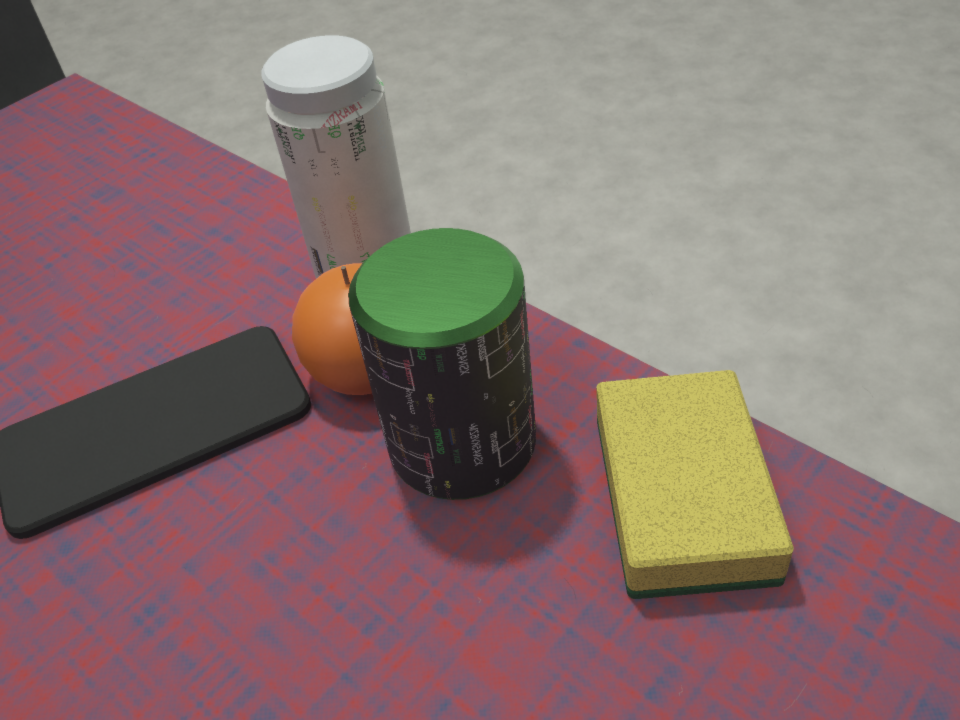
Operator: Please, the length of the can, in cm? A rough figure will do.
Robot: 13 centimeters.
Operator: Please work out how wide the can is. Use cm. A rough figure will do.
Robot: 7 centimeters.
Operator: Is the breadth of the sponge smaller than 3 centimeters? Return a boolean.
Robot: False
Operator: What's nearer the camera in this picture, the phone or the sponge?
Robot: The sponge.
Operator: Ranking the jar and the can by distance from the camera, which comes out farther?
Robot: The jar.
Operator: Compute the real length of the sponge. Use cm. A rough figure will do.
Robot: 10 centimeters.
